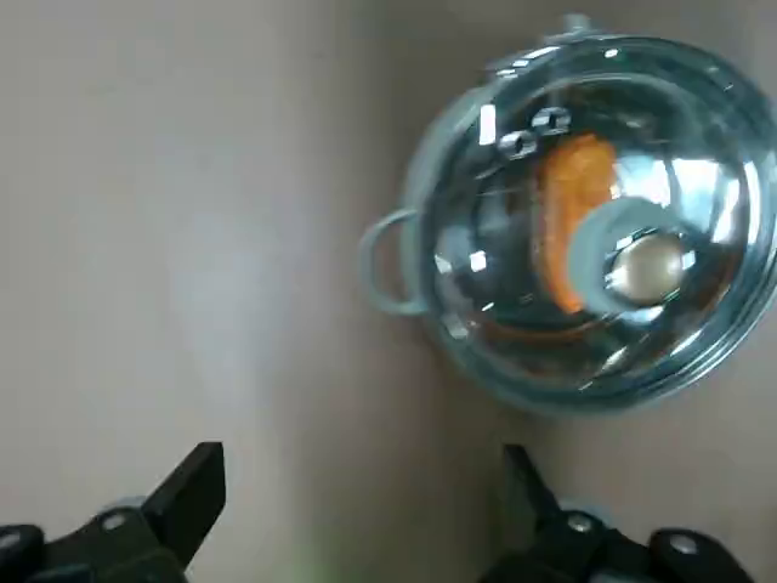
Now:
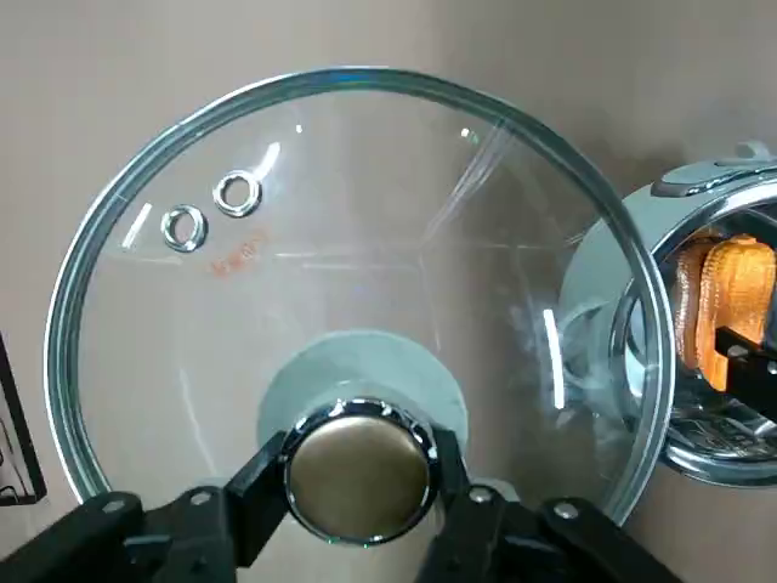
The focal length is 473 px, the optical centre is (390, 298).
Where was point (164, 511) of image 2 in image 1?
on the gripper
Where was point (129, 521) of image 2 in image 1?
on the gripper
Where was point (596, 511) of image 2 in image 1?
on the gripper
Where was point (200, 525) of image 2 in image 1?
on the gripper
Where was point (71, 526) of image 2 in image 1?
on the gripper
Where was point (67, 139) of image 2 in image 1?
out of view
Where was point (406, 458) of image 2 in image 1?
moved
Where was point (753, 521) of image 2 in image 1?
[628, 449]
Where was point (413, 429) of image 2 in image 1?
moved
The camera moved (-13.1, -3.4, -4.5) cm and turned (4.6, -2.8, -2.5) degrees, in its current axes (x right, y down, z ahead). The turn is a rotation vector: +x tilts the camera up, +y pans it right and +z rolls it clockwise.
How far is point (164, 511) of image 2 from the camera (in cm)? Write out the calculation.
In image 1: it moves with the camera, so can't triangulate
Depth by eye ≈ 10.5 cm
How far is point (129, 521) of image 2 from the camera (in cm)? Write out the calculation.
In image 1: it moves with the camera, so can't triangulate
Depth by eye ≈ 9.8 cm
